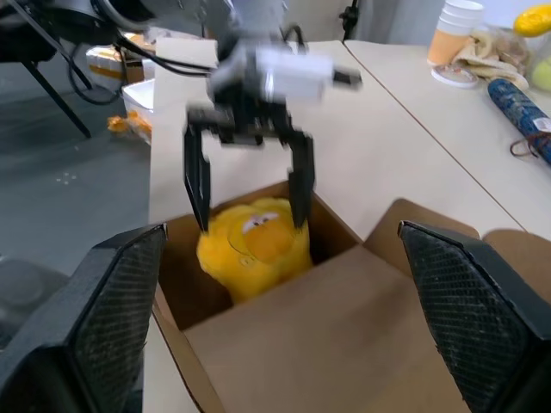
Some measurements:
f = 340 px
Ranking pixel (x=478, y=176) and pixel (x=296, y=153) by depth, the farther comes out as pixel (x=478, y=176).
From pixel (x=296, y=153) to pixel (x=503, y=396) it is 8.1 inches.
A straight line from pixel (x=493, y=385) to pixel (x=469, y=288) would be 0.7 inches long.
Ranking pixel (x=493, y=385) and pixel (x=504, y=139) by depth, the farther comes out as pixel (x=504, y=139).
The distance separating pixel (x=478, y=176) and pixel (x=504, y=139) is roughly 5.0 inches.
Of pixel (x=469, y=288) and pixel (x=294, y=248), the one with the larger depth is pixel (x=294, y=248).
Measured from the camera, pixel (x=503, y=396) is 2.4 inches away.
